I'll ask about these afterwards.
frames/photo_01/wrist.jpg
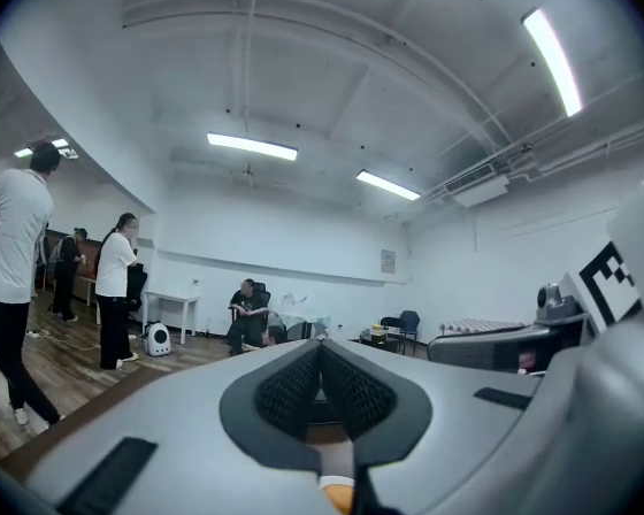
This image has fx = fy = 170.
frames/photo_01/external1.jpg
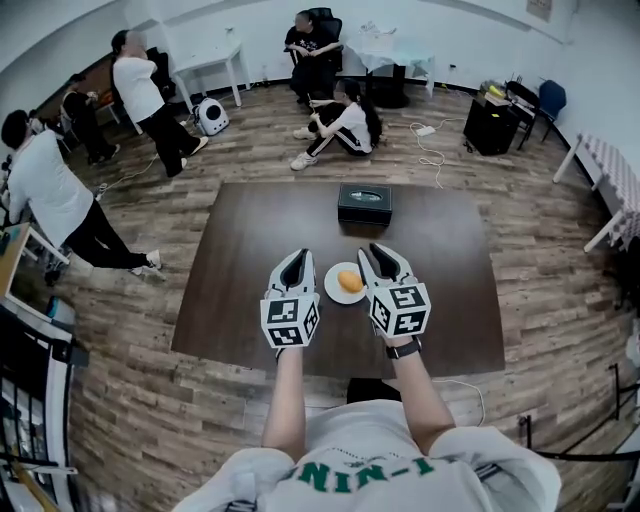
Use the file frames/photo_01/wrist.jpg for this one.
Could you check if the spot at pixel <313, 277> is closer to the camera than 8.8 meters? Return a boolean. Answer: true
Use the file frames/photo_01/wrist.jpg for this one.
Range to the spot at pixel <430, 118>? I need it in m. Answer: 1.9
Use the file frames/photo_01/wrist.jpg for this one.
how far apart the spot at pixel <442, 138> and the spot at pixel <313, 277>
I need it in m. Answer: 3.5
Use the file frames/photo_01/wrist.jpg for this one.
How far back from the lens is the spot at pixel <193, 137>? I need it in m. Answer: 2.3
